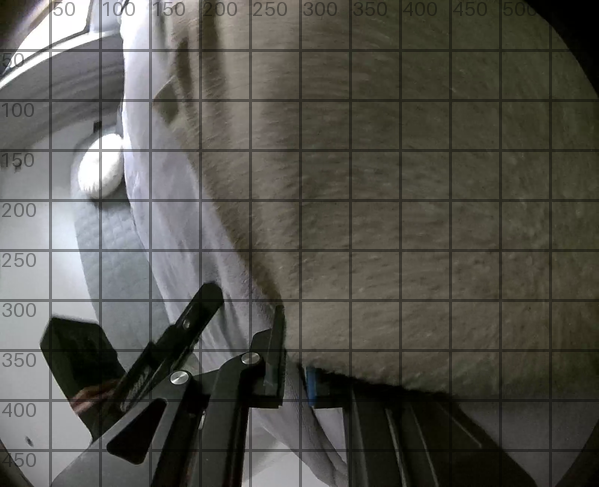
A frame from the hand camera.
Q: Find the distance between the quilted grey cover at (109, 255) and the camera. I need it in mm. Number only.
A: 967
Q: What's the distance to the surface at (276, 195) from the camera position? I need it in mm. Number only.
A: 96
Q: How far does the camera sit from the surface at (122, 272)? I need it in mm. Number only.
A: 1049
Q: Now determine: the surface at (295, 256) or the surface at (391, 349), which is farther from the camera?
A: surface at (295, 256)
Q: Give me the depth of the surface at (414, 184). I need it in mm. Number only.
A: 62
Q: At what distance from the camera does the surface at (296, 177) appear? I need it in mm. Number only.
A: 87
